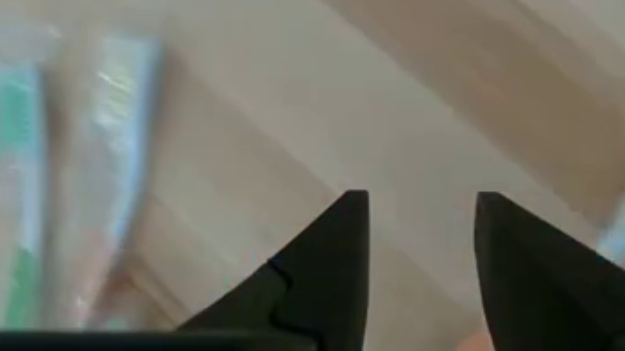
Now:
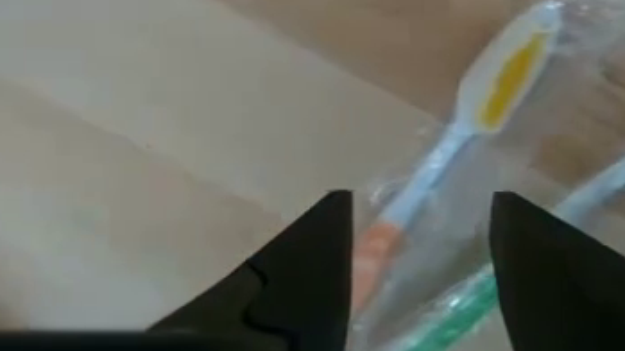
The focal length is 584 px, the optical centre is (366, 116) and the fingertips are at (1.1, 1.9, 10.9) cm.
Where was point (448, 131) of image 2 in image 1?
[605, 237]
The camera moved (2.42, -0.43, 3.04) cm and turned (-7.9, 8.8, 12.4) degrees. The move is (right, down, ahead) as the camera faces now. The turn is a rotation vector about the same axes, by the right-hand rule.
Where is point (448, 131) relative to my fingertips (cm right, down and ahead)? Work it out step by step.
Match in image 1: (605, 237)
Lens distortion: small
With the camera's turn undone = (605, 237) rotated by (7.9, -8.8, -12.4) degrees = (514, 110)
Parallax in x = 514 − 448 = 66 px
Pixels from centre = 514 − 366 = 148 px
Depth = (focal length × move right − pixels from centre × move ahead) ÷ parallax = (584 × 2.42 − 148 × 3.04) ÷ 66 = (1413.28 − 449.92) ÷ 66 = 963.36 ÷ 66 = 14.6 cm
Right of the camera = (x − centre x) × depth ÷ focal length = (448 − 366) × 14.6 ÷ 584 = 2.1 cm
Down from the camera = (y − centre y) × depth ÷ focal length = (131 − 116) × 14.6 ÷ 584 = 0.4 cm
From the fingertips = (right, down, depth) − fingertips = (2.1, 0.4, 14.6) − (1.1, 1.9, 10.9) = (1.0, -1.5, 3.7) cm
Between the fingers? no
